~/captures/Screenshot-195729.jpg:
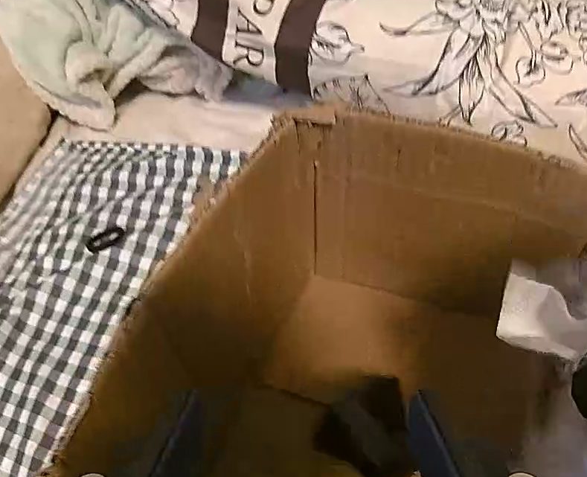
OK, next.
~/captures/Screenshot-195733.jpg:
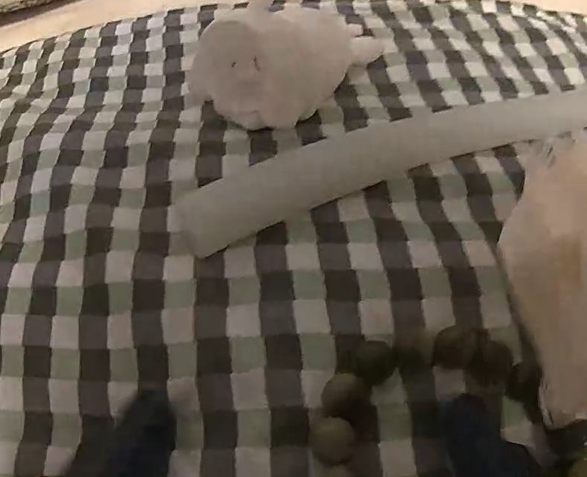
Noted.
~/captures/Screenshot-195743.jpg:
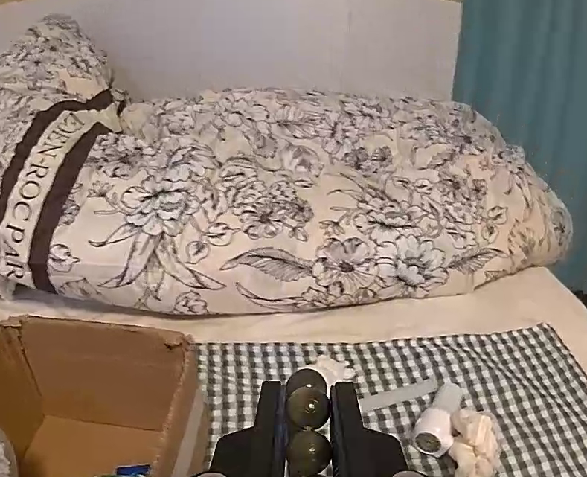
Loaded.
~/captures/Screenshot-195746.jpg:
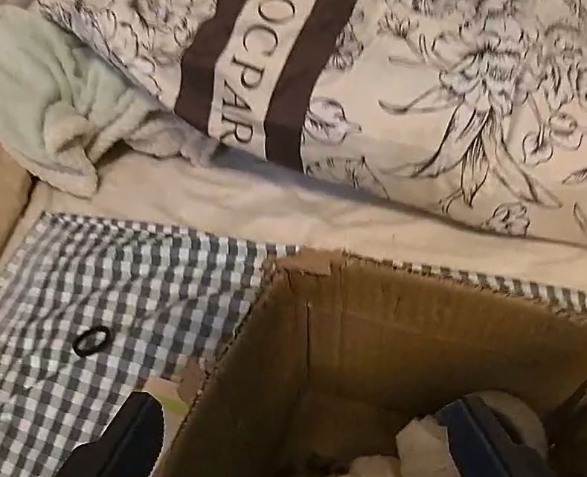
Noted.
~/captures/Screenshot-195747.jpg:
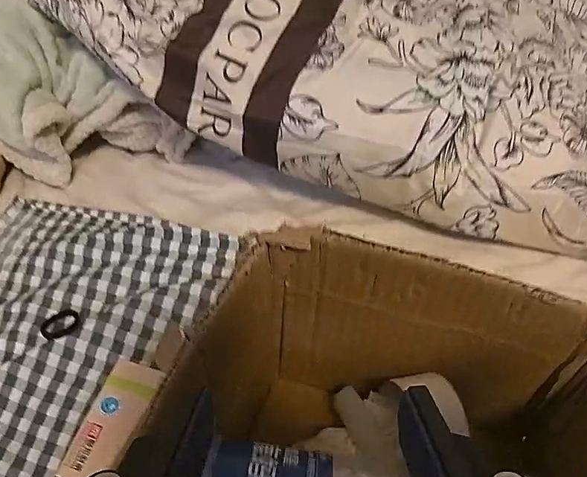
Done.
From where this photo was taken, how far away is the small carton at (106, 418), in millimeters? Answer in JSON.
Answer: {"answer_mm": 281}
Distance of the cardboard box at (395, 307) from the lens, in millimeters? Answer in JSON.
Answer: {"answer_mm": 257}
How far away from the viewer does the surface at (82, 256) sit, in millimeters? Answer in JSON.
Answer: {"answer_mm": 414}
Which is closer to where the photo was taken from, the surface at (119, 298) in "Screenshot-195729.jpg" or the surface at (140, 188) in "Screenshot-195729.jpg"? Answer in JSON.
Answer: {"answer": "surface at (119, 298) in \"Screenshot-195729.jpg\""}
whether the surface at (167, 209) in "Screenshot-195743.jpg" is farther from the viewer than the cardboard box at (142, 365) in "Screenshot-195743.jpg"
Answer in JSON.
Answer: {"answer": true}
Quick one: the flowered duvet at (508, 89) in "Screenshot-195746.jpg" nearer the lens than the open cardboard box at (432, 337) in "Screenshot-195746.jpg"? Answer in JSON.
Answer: {"answer": false}
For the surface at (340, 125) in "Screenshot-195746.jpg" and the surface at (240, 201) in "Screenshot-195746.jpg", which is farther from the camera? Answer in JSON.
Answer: {"answer": "surface at (240, 201) in \"Screenshot-195746.jpg\""}
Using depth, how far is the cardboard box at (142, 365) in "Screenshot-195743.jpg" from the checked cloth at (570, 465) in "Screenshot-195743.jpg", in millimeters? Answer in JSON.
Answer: {"answer_mm": 498}
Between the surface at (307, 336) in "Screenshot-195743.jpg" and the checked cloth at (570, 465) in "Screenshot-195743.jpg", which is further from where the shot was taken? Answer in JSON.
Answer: {"answer": "surface at (307, 336) in \"Screenshot-195743.jpg\""}
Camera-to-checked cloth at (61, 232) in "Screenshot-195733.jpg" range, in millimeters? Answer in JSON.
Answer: {"answer_mm": 144}
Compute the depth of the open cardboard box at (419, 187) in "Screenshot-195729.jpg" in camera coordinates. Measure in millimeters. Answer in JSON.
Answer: {"answer_mm": 272}
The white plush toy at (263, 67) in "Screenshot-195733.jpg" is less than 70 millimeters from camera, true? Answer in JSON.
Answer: {"answer": false}
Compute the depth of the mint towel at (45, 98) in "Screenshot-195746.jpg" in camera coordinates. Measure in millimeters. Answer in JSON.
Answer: {"answer_mm": 481}
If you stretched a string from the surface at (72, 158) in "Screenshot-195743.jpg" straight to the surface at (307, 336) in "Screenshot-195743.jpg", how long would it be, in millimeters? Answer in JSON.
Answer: {"answer_mm": 458}
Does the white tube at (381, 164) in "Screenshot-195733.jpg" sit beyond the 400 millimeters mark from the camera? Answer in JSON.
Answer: {"answer": false}
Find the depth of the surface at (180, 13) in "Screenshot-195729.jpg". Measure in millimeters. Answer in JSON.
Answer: {"answer_mm": 453}
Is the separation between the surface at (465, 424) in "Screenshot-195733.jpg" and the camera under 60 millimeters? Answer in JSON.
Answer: {"answer": false}
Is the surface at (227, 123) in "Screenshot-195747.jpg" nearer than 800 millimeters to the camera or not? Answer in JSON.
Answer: {"answer": true}
